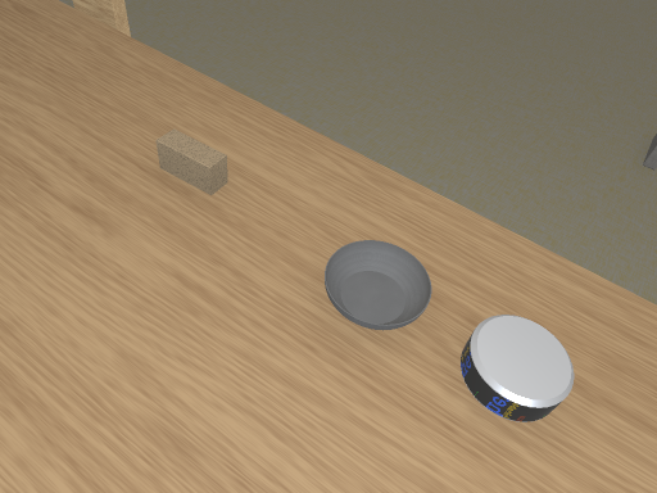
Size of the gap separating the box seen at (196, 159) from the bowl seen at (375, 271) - 0.159 metres
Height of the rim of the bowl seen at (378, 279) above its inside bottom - 0.025 metres
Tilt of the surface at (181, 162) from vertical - 1°
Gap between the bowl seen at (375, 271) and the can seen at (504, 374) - 0.044 metres
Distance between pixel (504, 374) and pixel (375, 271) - 0.155 metres
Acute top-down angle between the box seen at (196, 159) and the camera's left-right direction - 31°
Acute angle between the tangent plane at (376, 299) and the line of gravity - 90°
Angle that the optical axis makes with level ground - 47°
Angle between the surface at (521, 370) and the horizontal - 0°
